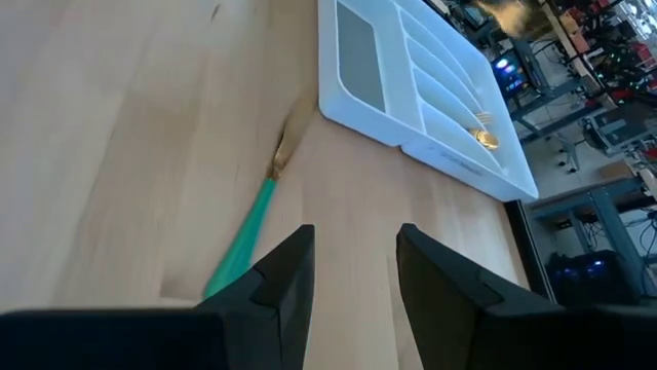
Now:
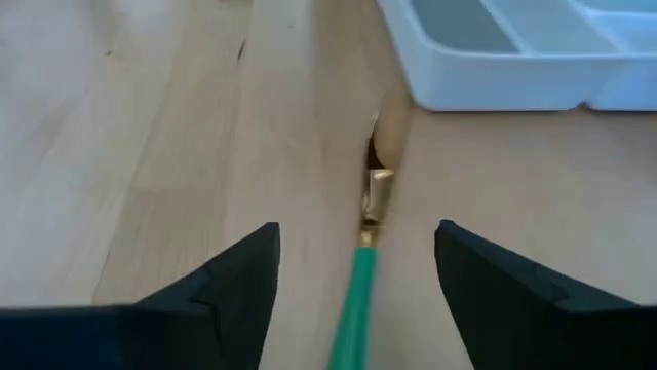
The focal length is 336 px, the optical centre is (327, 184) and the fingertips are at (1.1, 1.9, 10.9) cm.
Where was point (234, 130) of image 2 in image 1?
[203, 75]
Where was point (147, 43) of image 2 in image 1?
out of view
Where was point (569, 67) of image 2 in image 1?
[399, 127]
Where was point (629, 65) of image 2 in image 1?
[423, 138]
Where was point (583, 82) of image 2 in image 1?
[403, 137]
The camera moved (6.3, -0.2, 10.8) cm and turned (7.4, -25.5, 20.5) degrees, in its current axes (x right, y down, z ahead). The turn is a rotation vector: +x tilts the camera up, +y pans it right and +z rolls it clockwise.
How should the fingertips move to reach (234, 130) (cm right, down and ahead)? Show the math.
In image 1: (203, 75)
Lens distortion: small
Corrected for the turn = (203, 75) rotated by (-7.4, 25.5, -20.5) degrees = (337, 147)
Parallax in x = 337 − 234 = 103 px
Pixels from centre = 337 − 327 = 10 px
Depth = (focal length × move right − pixels from centre × move ahead) / parallax = (336 × 6.3 − 10 × 10.8) / 103 = (2116.8 − 108) / 103 = 2008.8 / 103 = 19.5 cm
Right of the camera = (x − centre x) × depth / focal length = (234 − 327) × 19.5 / 336 = -5.4 cm
Down from the camera = (y − centre y) × depth / focal length = (130 − 184) × 19.5 / 336 = -3.1 cm
From the fingertips = (right, down, depth) − fingertips = (-5.4, -3.1, 19.5) − (1.1, 1.9, 10.9) = (-6.5, -5.0, 8.6) cm
Between the fingers? no
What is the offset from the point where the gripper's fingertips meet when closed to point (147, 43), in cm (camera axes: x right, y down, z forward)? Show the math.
In image 1: out of view, so can't triangulate
Depth ≈ 24.9 cm
Right of the camera ≈ -13.5 cm
Down from the camera ≈ -10.5 cm
From the fingertips = (right, down, depth) − fingertips = (-13.5, -10.5, 24.9) − (1.1, 1.9, 10.9) = (-14.6, -12.4, 14.0) cm
Between the fingers? no
